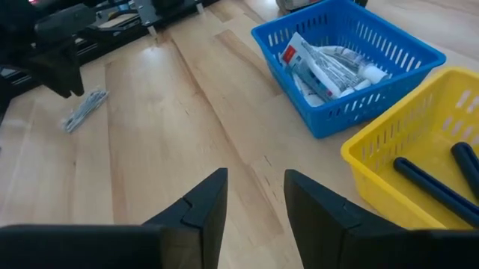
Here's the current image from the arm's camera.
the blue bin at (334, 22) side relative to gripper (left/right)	Right
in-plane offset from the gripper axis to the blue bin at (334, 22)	101 mm to the right; 80 mm up
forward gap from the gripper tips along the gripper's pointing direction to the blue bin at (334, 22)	209 mm
